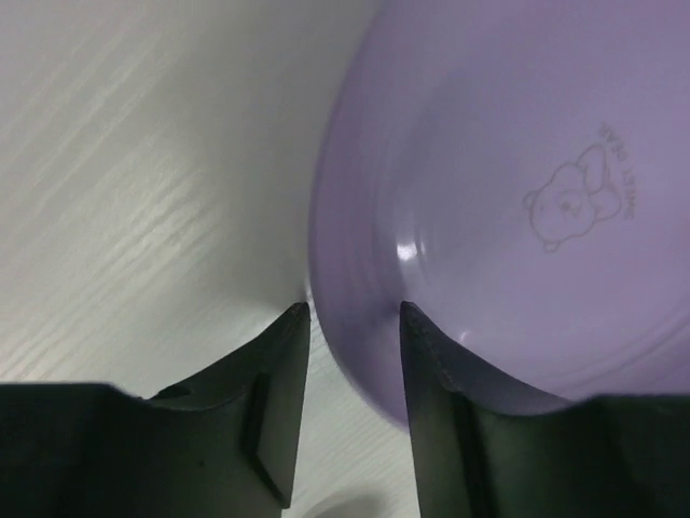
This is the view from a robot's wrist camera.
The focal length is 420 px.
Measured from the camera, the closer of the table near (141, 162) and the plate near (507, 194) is the table.
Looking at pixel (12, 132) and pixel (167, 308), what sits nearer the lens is pixel (12, 132).
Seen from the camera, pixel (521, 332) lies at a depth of 0.168 m.
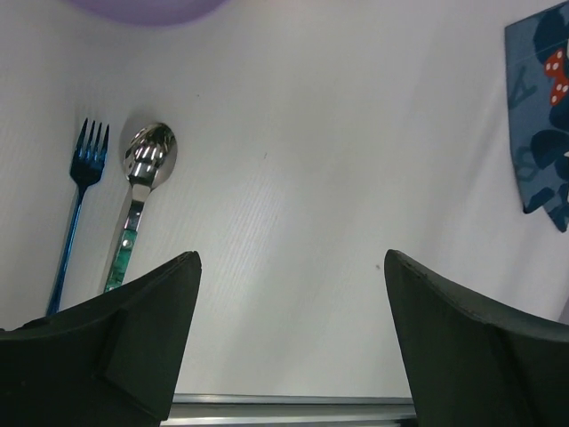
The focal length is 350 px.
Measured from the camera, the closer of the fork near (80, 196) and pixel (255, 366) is the fork near (80, 196).
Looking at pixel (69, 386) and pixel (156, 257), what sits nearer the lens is pixel (69, 386).
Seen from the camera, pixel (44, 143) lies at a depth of 0.271 m.
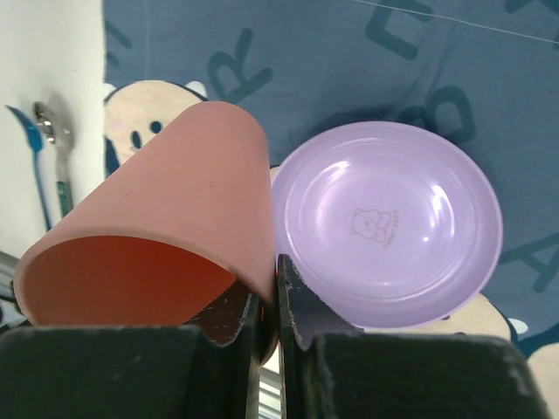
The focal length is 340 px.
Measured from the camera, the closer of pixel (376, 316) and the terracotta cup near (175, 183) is the terracotta cup near (175, 183).
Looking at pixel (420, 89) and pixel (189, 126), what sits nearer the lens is pixel (189, 126).
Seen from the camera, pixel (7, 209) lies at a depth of 0.476 m.
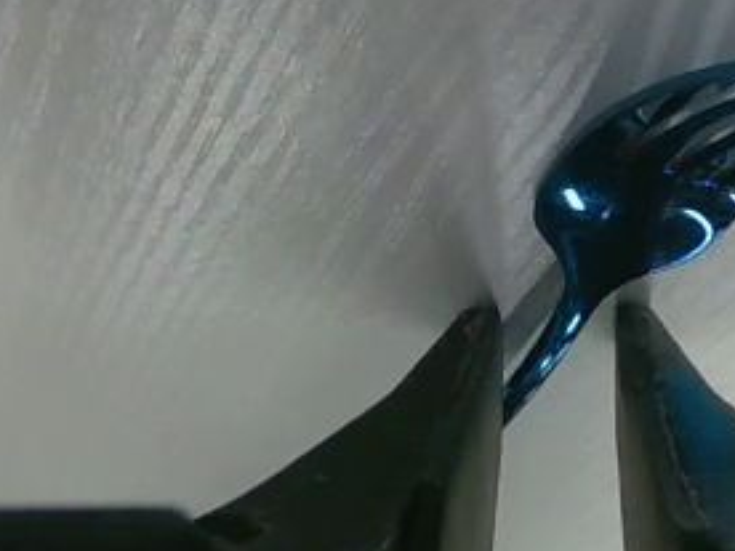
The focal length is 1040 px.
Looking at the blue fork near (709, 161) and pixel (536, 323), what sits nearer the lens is the blue fork near (709, 161).
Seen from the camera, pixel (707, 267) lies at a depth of 0.128 m.
